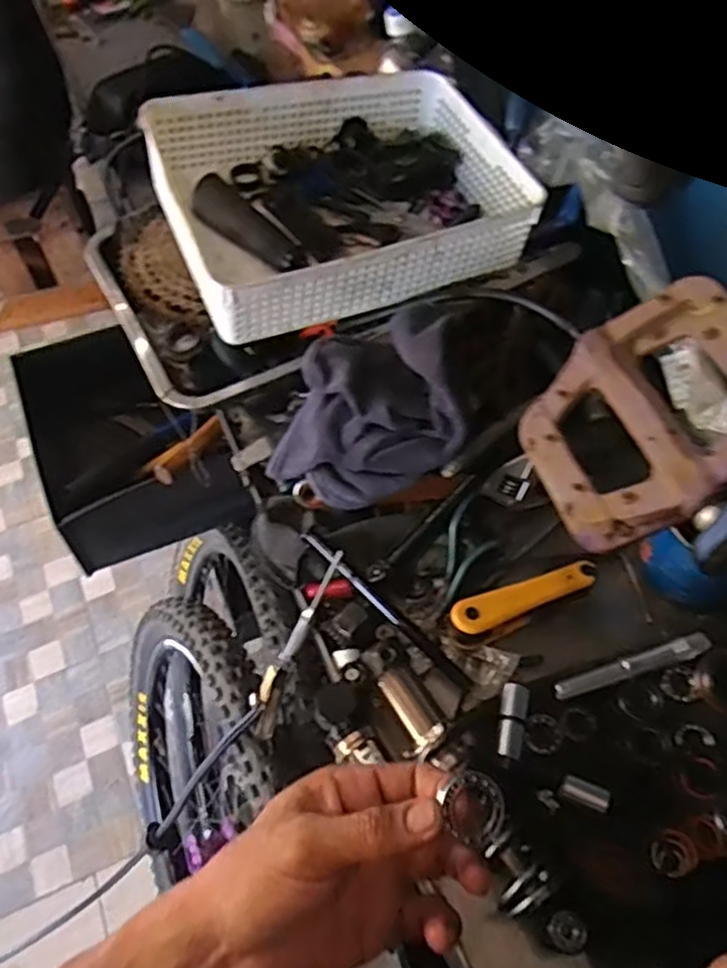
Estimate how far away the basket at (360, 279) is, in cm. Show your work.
Edges: (189, 272), (543, 185)
True size parallel to the image plane ≈ 35.6 cm
Size in pixels = √((543 − 189)² + (272 − 185)²) = 365 px
Focal length ≈ 710 px
Depth = focal length × true size ÷ size in pixels = 710 × 35.6 ÷ 365 = 69.2 cm
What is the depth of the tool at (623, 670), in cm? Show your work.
Edges: (555, 693), (709, 641)
True size parallel to the image plane ≈ 13.1 cm
Size in pixels = √((709 − 555)² + (693 − 641)²) = 163 px
Depth = focal length × true size ÷ size in pixels = 710 × 13.1 ÷ 163 = 57.1 cm
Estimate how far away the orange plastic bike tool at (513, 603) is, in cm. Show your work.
Edges: (450, 623), (596, 574)
True size parallel to the image plane ≈ 12.5 cm
Size in pixels = √((596 − 450)² + (623 − 574)²) = 154 px
Depth = focal length × true size ÷ size in pixels = 710 × 12.5 ÷ 154 = 57.6 cm
